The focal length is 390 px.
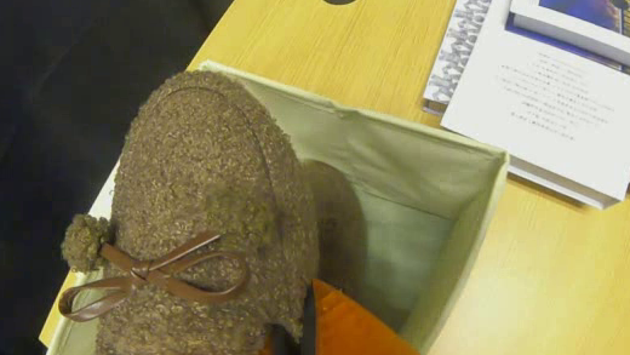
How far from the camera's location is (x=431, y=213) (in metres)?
0.321

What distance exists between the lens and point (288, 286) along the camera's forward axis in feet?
0.389

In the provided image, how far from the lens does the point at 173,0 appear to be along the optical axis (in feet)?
2.272

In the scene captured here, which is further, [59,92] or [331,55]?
[59,92]

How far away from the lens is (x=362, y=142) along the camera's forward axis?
0.245 meters

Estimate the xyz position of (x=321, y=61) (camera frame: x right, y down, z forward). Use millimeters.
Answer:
(8, -146, 412)

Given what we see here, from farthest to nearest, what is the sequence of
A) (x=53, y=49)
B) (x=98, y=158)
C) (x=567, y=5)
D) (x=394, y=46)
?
(x=98, y=158) > (x=53, y=49) > (x=394, y=46) > (x=567, y=5)

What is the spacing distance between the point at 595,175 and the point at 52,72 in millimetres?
783

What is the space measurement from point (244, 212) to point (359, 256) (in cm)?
23.3

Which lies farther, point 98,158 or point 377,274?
point 98,158

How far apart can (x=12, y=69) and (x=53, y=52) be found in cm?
8.7

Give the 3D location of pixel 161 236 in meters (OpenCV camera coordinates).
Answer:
(-0.045, 0.022, 0.110)

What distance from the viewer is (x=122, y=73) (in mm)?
699

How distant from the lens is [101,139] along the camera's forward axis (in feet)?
2.448

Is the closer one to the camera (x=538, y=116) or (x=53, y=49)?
(x=538, y=116)

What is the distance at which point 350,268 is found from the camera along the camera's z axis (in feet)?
1.078

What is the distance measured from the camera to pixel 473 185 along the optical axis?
225 mm

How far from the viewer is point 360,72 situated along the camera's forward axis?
397 mm

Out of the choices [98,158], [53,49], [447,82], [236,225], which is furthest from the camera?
[98,158]

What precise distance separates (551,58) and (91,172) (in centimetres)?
86.0

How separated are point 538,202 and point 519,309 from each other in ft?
0.362

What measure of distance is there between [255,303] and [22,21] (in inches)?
25.87

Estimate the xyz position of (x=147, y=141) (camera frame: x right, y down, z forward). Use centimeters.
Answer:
(-5.8, -1.3, 12.7)
